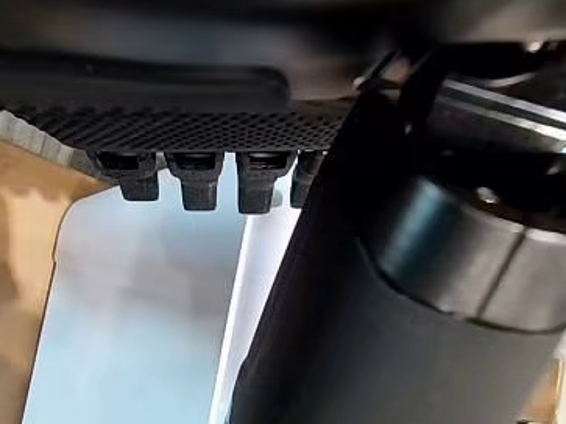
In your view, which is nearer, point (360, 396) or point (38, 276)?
point (360, 396)

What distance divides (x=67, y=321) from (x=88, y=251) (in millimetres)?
64

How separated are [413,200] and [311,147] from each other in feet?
0.16

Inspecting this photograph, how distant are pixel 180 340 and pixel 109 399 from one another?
0.09 meters

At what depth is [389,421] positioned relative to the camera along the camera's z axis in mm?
67

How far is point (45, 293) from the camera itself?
0.43m

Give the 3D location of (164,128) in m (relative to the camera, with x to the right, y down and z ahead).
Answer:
(-0.023, -0.016, 0.092)

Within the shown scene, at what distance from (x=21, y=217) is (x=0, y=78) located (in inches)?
16.53

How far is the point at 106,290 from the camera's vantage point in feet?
1.20

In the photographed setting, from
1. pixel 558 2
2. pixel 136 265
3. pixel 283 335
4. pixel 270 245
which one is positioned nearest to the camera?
pixel 558 2

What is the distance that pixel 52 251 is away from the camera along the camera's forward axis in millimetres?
440

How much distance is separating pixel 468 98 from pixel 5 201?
0.45 metres

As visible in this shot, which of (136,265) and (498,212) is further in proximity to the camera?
(136,265)

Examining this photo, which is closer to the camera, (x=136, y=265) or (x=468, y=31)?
(x=468, y=31)

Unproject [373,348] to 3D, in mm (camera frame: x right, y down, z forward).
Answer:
(12, 18, 64)

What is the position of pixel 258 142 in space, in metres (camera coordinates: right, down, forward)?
(-0.006, -0.014, 0.101)

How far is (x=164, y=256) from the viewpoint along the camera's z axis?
32.9 centimetres

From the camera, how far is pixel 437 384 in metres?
0.07

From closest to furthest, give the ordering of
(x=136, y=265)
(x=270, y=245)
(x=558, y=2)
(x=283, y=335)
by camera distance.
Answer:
1. (x=558, y=2)
2. (x=283, y=335)
3. (x=270, y=245)
4. (x=136, y=265)

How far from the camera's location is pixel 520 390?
69mm

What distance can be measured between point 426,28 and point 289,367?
48 mm

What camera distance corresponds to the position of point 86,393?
349mm

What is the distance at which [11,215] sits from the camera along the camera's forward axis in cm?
41.6
